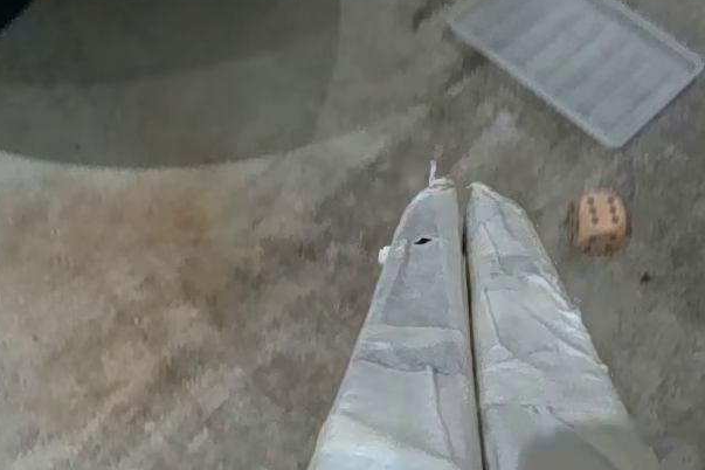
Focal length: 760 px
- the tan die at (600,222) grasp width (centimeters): 6
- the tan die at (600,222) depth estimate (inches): 31
